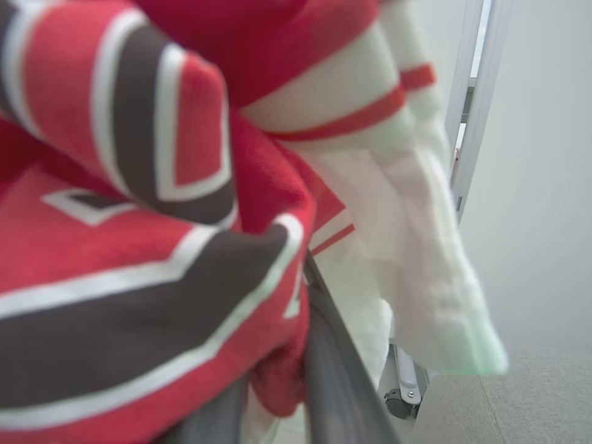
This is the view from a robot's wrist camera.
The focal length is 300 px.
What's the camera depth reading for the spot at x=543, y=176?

69.6cm

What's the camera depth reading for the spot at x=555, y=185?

69.6cm

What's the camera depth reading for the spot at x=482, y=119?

69.4cm

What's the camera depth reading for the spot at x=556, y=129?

66.9cm

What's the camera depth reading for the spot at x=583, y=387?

37.7cm

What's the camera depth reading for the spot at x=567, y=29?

61.9cm

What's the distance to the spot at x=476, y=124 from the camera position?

69.9cm

